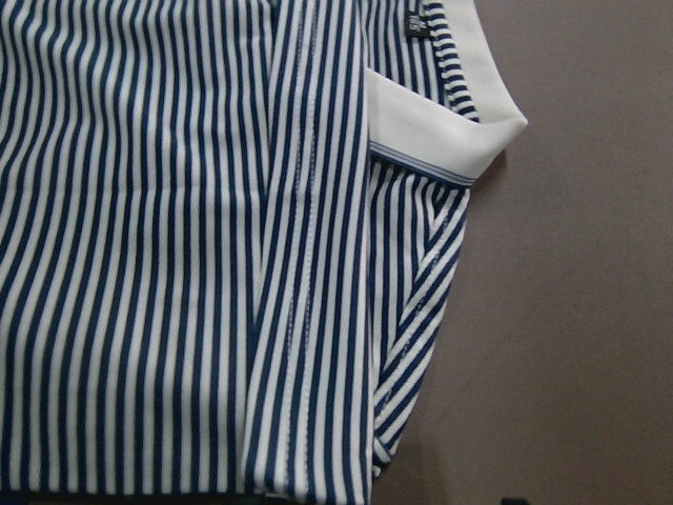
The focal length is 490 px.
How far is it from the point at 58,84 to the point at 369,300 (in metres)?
0.17

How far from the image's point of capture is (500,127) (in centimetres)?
21.8

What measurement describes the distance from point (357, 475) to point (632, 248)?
0.16m

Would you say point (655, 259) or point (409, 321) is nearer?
point (409, 321)

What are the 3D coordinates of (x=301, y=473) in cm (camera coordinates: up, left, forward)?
(-7.5, 1.2, 16.4)

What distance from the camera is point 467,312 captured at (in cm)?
20.6

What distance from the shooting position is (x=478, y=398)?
0.634 feet

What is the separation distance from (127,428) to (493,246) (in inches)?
6.49

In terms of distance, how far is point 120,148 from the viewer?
21.1 centimetres

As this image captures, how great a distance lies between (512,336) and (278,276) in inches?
3.98

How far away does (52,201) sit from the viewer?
201 mm

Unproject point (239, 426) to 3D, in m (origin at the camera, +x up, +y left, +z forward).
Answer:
(-0.064, 0.036, 0.176)

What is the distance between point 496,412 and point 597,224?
4.06 inches

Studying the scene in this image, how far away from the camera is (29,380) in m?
0.17

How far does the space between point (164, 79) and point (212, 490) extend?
178 mm

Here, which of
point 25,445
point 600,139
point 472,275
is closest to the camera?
point 25,445

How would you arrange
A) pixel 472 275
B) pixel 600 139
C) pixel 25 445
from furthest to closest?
pixel 600 139 → pixel 472 275 → pixel 25 445

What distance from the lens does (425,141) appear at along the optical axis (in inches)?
8.58

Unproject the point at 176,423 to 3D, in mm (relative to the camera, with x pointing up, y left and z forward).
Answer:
(-62, 58, 175)

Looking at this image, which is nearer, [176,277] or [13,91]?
[176,277]

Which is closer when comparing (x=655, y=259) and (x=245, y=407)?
(x=245, y=407)

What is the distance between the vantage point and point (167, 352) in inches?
7.12

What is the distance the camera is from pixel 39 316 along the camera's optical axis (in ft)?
0.59
